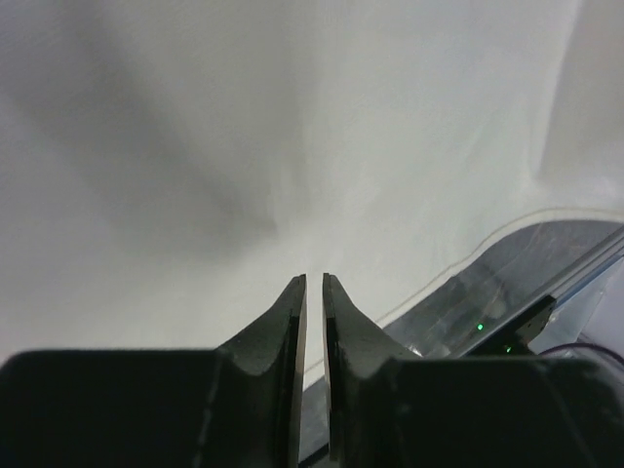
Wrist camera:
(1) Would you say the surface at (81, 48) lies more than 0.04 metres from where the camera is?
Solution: Yes.
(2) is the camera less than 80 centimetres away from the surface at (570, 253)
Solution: Yes.
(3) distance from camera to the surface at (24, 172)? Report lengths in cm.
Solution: Looks like 10.4 centimetres.
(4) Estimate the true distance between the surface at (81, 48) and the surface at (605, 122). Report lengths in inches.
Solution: Estimated: 13.3 inches.
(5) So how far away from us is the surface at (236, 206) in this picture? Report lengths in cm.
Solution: About 15.0 centimetres from the camera.
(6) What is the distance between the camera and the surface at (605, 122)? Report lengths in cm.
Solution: That's 28.4 centimetres.
